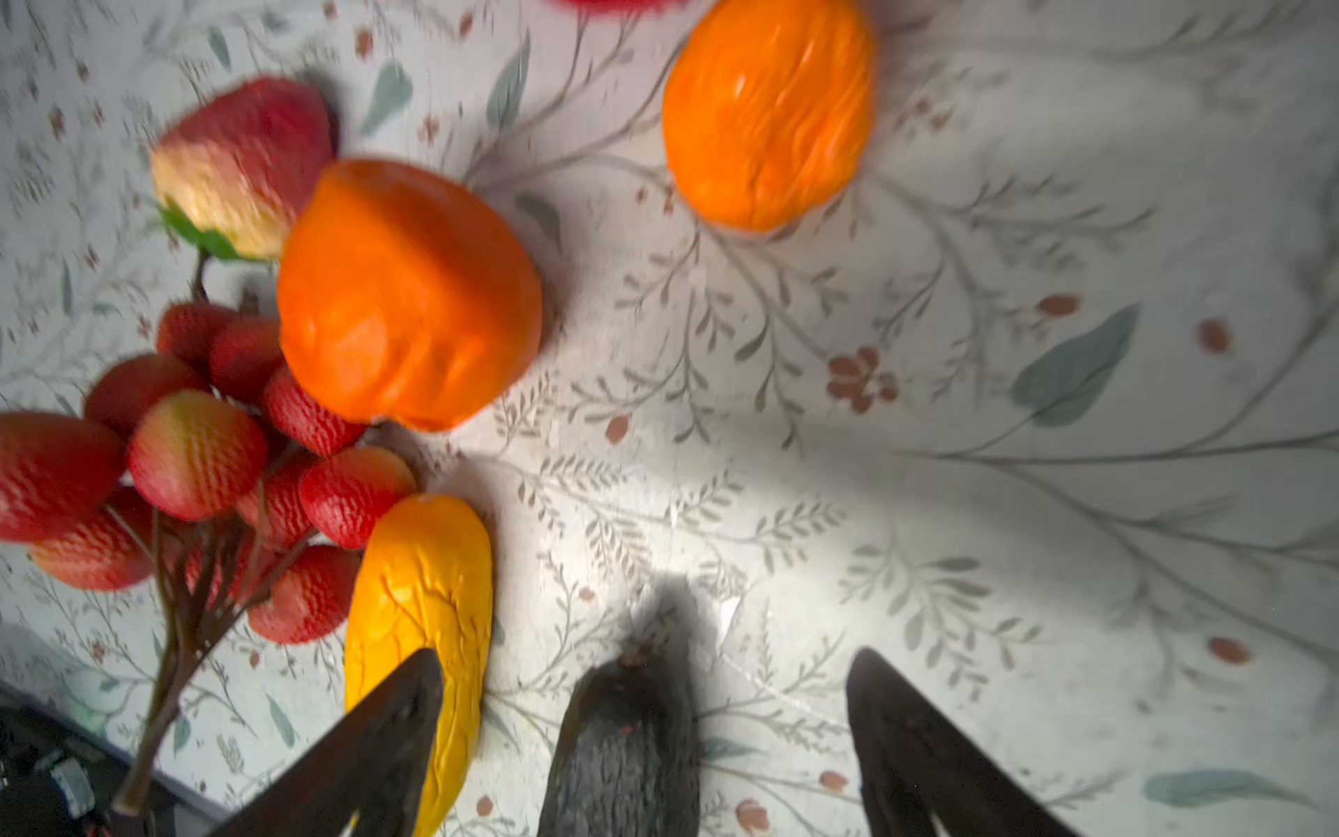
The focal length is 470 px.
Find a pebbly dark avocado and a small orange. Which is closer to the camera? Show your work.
Pebbly dark avocado: at (625, 759), depth ≈ 12.8 cm
Small orange: at (769, 88), depth ≈ 10.0 cm
Compare the depths: 10.0 < 12.8
Answer: small orange
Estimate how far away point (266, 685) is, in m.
0.251
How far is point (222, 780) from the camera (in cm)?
27.3
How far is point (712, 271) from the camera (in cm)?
15.0
